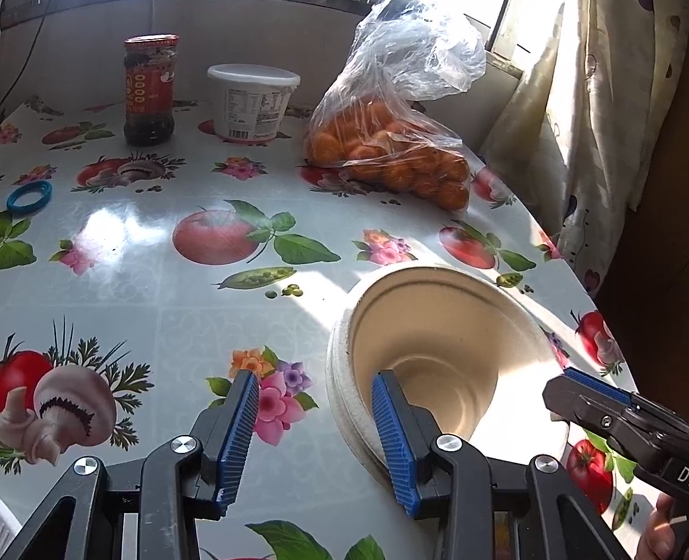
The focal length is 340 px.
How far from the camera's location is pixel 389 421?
0.09 m

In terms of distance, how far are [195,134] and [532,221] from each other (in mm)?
447

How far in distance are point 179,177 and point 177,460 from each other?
0.982 feet

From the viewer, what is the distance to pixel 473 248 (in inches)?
13.47

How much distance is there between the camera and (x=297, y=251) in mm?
260

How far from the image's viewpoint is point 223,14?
37.3cm

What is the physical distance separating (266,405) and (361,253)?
154 millimetres

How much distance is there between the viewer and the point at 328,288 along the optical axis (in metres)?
0.24

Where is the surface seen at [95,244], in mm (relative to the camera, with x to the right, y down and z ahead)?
(-188, -29, 206)

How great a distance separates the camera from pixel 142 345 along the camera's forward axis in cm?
16.5

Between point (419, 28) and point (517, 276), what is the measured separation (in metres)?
0.28

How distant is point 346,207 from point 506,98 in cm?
55.3

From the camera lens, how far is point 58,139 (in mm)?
311

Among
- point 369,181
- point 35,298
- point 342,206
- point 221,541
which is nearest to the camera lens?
point 221,541

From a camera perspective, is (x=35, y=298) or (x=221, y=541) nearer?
(x=221, y=541)

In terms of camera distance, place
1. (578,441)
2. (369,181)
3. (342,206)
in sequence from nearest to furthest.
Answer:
(578,441)
(342,206)
(369,181)

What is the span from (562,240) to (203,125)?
0.62 metres

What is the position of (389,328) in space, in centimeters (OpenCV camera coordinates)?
(2.4, 2.6, 17.7)

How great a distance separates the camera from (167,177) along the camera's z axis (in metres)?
0.29

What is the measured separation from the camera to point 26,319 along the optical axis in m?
0.14

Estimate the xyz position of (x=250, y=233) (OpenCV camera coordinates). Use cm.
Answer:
(-7.4, -3.8, 26.0)

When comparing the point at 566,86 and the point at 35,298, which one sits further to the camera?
the point at 566,86

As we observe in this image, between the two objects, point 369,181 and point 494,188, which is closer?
point 369,181
